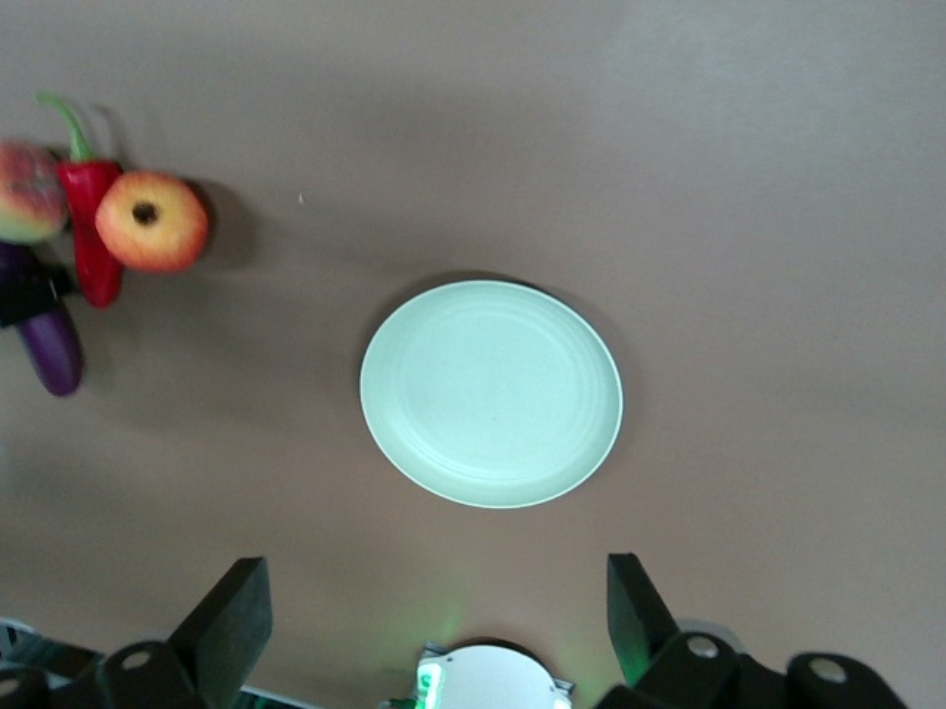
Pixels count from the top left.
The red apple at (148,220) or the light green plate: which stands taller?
the red apple
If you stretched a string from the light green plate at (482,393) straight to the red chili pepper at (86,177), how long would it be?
around 35.9 cm
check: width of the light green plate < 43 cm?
yes
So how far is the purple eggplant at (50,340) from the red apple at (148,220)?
around 20.2 cm
